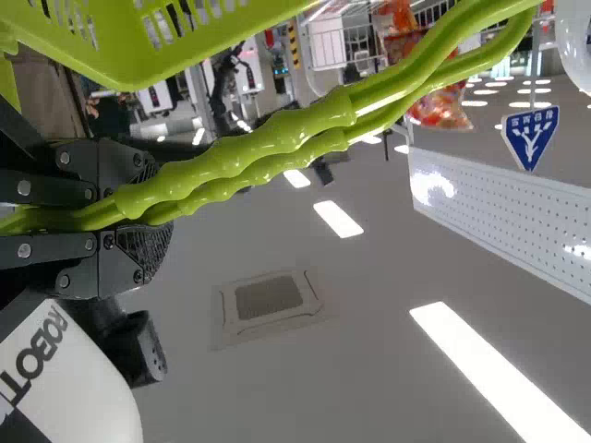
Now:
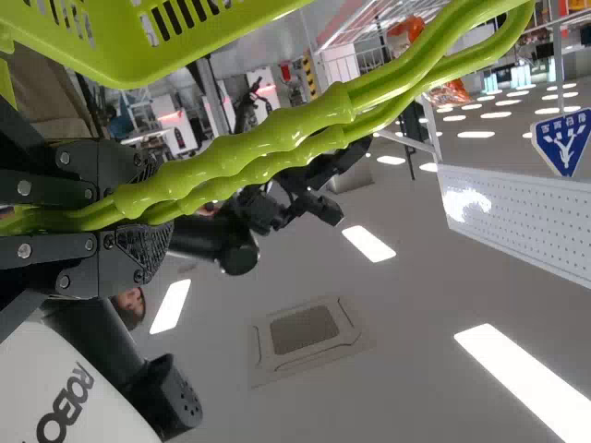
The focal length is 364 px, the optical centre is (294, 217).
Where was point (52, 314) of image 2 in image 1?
hidden
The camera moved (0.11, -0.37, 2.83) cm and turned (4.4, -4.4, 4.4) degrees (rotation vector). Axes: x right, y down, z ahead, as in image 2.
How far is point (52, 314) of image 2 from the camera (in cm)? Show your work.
In image 1: hidden, so can't triangulate
Depth by eye ~ 43.2 cm
